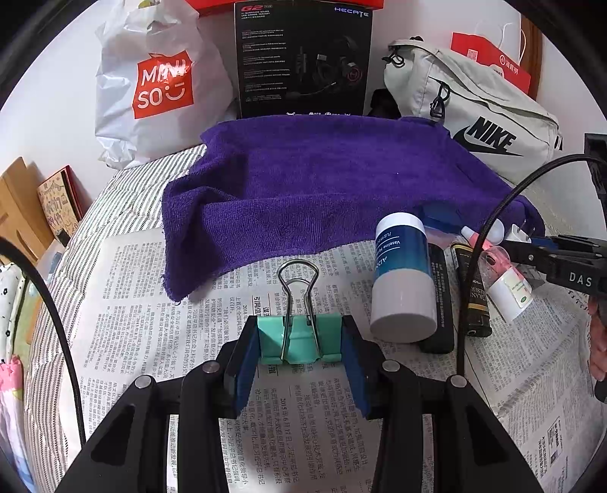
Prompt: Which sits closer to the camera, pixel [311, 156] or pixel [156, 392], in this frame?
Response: pixel [156, 392]

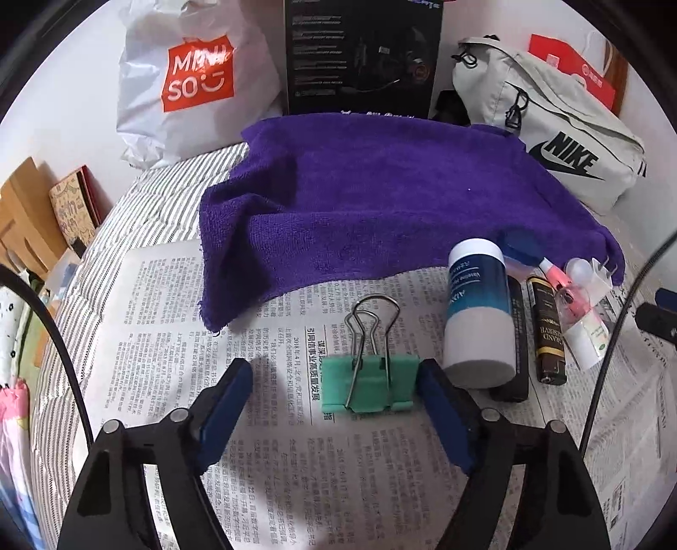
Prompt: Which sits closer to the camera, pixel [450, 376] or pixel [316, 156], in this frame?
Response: pixel [450, 376]

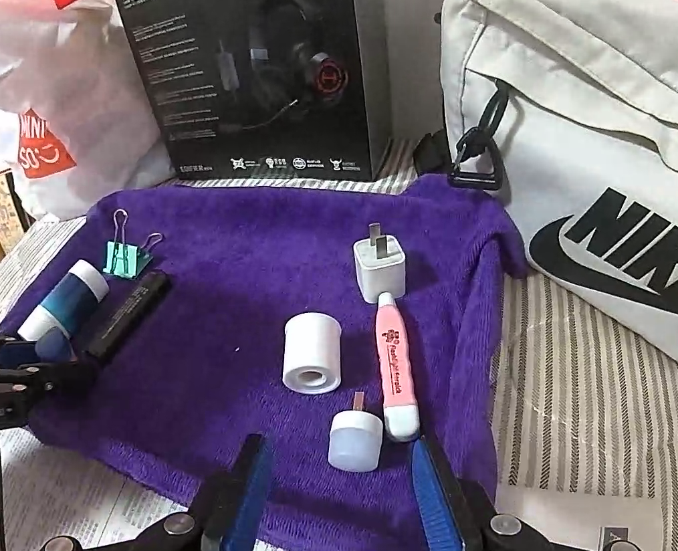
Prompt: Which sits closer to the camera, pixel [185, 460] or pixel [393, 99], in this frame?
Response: pixel [185, 460]

